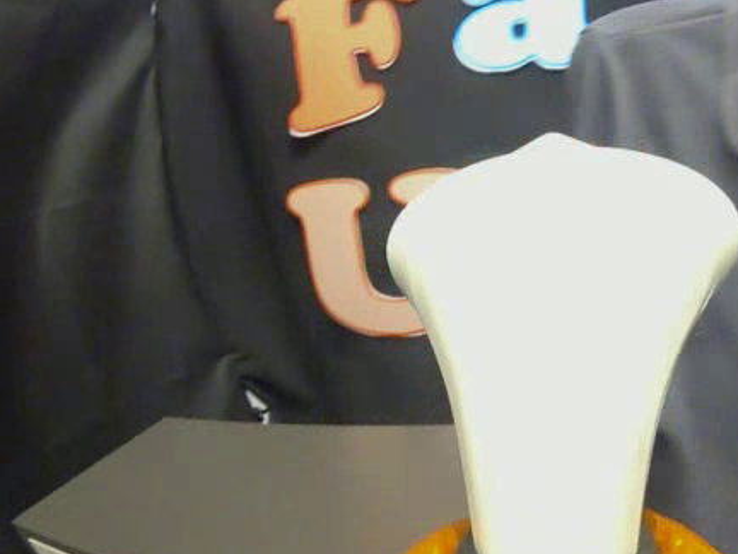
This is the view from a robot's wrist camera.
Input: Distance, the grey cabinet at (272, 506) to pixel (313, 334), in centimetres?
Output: 72.6cm
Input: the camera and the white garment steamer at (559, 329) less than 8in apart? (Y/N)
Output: Y
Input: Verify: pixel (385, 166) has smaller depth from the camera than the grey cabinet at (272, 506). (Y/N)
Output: N
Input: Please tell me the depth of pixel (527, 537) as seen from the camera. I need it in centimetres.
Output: 10.2cm
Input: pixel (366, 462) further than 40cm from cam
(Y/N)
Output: Y
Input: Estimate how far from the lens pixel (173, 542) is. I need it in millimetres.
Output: 411mm
